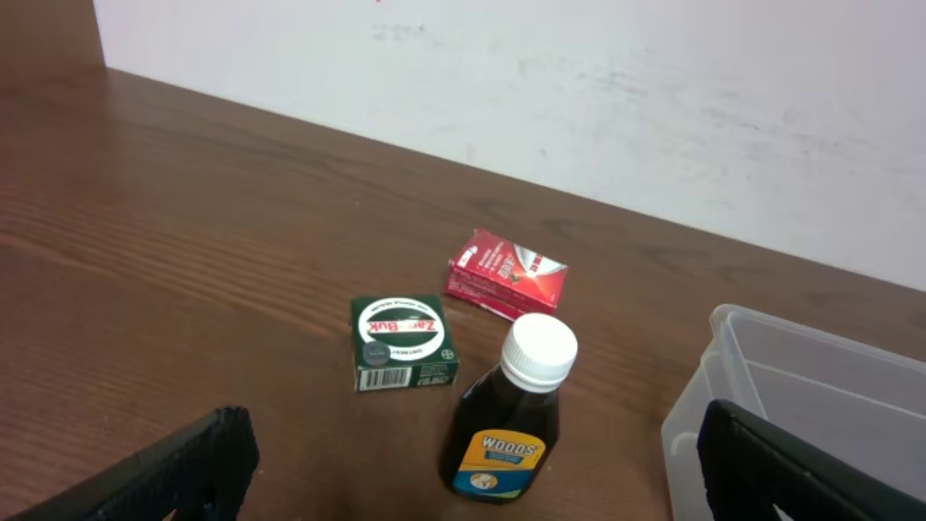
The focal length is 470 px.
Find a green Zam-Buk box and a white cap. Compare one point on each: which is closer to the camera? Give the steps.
Green Zam-Buk box: at (407, 356), depth ≈ 28.8 cm
White cap: at (541, 346), depth ≈ 19.5 cm
Depths: 19.5 < 28.8
Answer: white cap
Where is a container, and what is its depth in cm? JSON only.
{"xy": [837, 390], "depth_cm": 29.9}
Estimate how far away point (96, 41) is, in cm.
58.2
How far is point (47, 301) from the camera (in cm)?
29.1
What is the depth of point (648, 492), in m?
0.28
